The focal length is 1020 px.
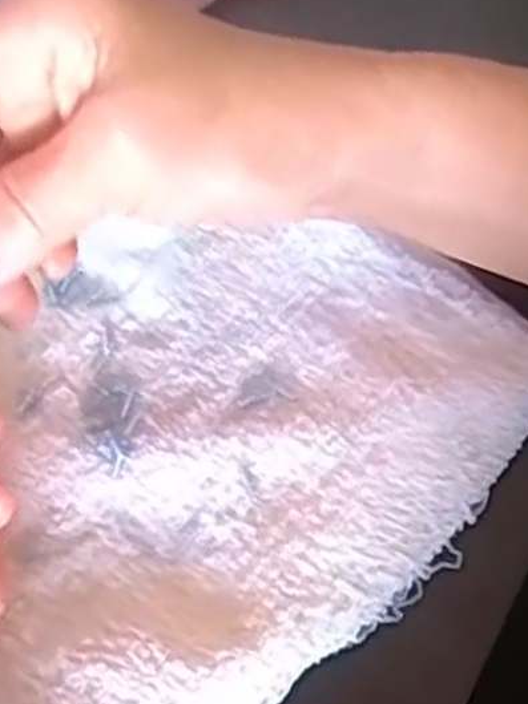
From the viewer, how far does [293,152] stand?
9.92 inches

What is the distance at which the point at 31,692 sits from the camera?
0.921ft

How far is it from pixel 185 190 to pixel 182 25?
0.041 m

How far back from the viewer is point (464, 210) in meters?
0.288

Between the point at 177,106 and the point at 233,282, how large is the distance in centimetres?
11.3

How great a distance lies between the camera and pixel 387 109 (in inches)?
10.23

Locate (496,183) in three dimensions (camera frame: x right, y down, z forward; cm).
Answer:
(6.5, -4.7, 28.1)

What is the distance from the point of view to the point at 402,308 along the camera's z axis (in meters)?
0.332

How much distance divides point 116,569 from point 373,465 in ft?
0.264

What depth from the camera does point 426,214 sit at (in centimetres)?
29.0

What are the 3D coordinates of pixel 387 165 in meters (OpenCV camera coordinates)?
(0.033, -0.050, 0.269)

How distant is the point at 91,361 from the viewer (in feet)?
1.100

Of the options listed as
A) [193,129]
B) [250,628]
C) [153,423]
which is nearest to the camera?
[193,129]

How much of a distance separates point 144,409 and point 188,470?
2.6cm

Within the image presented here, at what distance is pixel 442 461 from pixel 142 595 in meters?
0.095

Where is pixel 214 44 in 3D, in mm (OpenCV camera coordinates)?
(-12, -76, 247)

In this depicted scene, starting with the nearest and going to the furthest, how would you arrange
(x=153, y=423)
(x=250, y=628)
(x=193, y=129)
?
(x=193, y=129)
(x=250, y=628)
(x=153, y=423)

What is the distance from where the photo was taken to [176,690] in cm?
27.3

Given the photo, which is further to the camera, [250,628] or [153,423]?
[153,423]

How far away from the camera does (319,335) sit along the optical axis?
13.02 inches

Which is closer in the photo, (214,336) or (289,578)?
(289,578)

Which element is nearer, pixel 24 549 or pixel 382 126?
pixel 382 126

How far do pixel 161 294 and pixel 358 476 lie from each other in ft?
0.310
